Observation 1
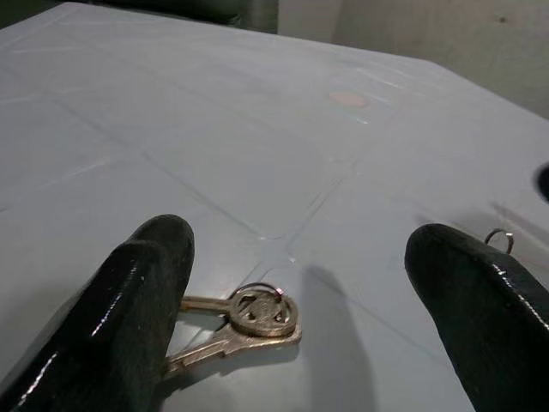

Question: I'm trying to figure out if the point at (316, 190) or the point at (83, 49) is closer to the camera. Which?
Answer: the point at (316, 190)

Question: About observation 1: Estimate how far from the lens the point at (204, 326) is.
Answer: 4.8 inches

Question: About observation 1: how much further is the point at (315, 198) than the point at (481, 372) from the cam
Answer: 5.6 inches

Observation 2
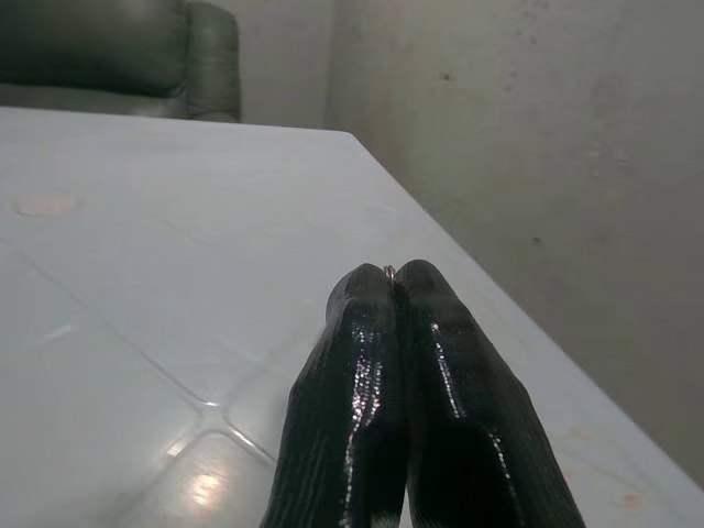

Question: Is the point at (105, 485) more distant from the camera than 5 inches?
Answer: yes

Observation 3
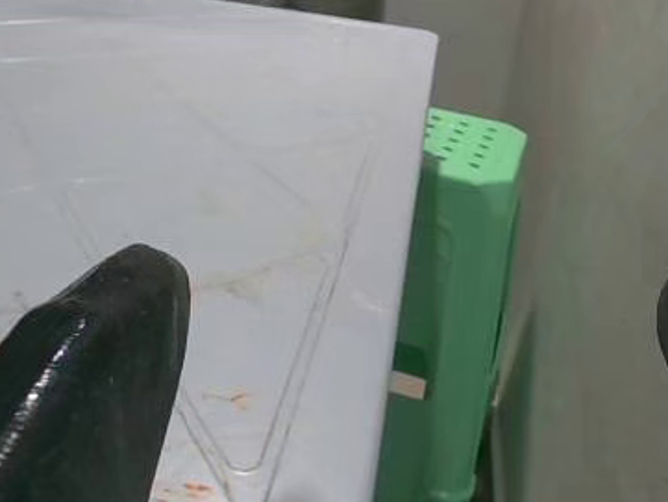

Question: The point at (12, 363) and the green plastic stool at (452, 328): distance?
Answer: 35.1 inches

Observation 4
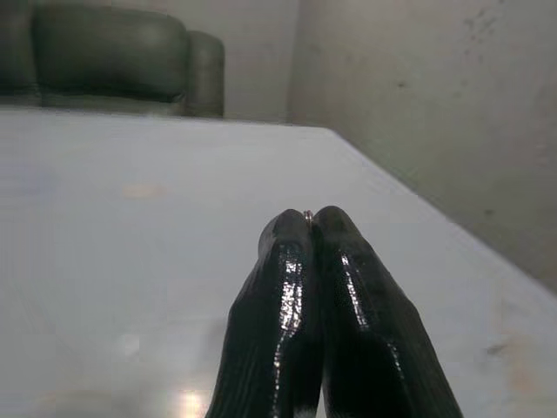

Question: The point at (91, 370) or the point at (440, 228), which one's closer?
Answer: the point at (91, 370)

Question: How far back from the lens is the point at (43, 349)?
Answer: 8.1 inches

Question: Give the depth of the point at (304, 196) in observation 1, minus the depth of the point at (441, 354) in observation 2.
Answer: 5.7 inches

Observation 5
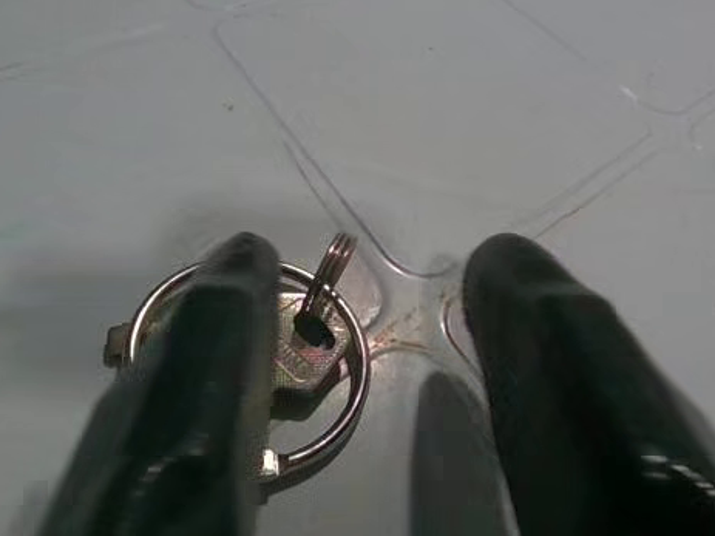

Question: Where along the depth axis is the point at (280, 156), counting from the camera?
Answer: 5.8 inches

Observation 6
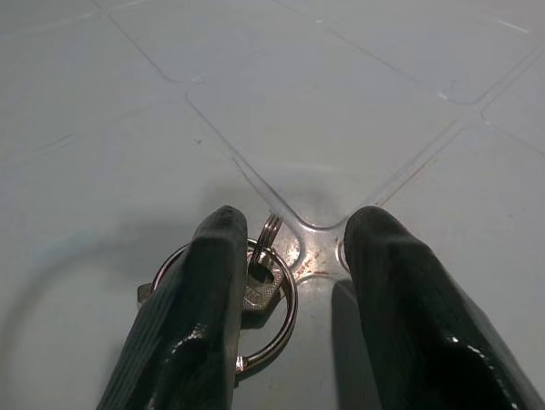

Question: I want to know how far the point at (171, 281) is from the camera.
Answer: 2.7 inches

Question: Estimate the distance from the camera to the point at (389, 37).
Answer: 9.0 inches

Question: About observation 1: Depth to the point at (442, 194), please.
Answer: 9.9 inches

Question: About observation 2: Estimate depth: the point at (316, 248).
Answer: 16.2 inches

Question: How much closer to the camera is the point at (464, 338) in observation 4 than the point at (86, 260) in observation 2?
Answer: 3.2 inches

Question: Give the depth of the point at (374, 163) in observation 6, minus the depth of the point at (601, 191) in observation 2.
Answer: -16.6 inches

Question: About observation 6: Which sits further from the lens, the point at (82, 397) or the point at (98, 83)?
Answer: the point at (98, 83)

